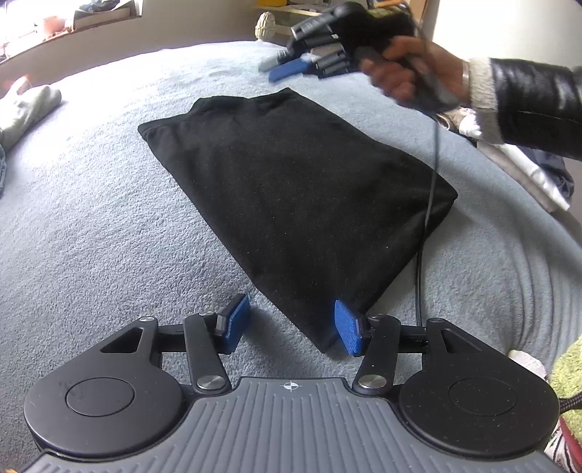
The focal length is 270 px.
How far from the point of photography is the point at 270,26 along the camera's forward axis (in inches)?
32.80

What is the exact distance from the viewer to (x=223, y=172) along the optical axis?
8.12 inches

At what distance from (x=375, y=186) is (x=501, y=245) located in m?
0.16

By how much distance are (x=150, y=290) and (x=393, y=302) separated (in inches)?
5.74

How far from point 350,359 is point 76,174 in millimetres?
268

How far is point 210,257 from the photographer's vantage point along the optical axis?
0.16m

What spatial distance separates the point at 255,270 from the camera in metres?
0.16

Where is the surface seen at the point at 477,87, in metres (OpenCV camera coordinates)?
(0.199, -0.163, 0.211)

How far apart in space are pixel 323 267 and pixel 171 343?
0.347ft

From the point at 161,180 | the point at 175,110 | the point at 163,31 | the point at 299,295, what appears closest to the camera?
the point at 299,295

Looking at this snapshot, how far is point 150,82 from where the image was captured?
37.3cm

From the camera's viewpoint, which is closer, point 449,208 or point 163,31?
point 449,208

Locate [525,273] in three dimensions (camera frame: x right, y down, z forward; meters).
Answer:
(0.245, 0.035, 0.209)

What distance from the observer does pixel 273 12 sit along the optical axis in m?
1.17

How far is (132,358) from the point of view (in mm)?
62

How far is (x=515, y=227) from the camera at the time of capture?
0.26 m

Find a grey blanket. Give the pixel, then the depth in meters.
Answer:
(91,226), 0.159 meters

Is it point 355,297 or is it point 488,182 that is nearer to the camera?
point 355,297
